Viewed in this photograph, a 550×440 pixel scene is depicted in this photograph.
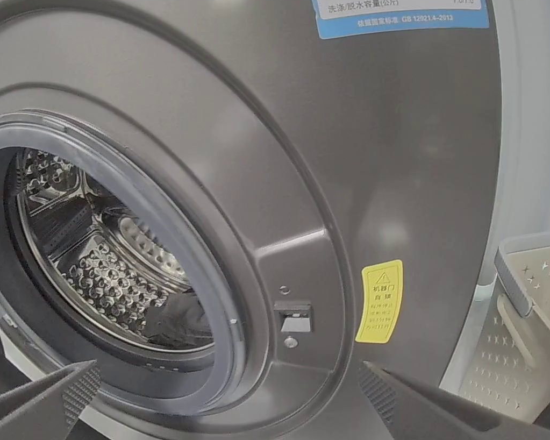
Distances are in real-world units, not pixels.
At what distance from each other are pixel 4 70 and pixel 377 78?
0.210m

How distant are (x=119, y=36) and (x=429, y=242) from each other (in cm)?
16.5

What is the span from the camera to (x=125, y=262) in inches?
20.87

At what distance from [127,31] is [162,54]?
2.1cm

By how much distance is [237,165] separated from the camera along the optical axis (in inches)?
4.85

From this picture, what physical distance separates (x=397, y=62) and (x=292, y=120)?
4.4 centimetres

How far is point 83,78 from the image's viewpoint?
112 millimetres

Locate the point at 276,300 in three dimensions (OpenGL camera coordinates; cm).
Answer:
(0.2, -4.5, -15.5)

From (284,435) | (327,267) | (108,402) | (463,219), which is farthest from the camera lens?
(108,402)

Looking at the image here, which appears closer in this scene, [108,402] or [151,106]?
[151,106]

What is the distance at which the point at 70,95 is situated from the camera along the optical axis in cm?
11.8

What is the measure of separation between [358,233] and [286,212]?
3.3 cm

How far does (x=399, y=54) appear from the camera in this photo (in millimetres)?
89

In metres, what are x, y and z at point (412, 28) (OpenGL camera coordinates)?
(0.051, 0.066, -0.084)

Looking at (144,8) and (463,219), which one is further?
(463,219)

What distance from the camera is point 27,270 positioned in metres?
0.271

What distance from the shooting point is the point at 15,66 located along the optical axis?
110 millimetres

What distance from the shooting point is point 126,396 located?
10.31 inches

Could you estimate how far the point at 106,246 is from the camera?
1.704 feet

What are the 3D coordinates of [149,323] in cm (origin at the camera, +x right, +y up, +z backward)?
(-18.0, -15.3, -36.7)

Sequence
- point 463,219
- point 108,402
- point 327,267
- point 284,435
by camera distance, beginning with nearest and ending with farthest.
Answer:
point 463,219, point 327,267, point 284,435, point 108,402

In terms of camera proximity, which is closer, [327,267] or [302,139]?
[302,139]

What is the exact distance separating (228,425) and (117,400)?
0.484ft
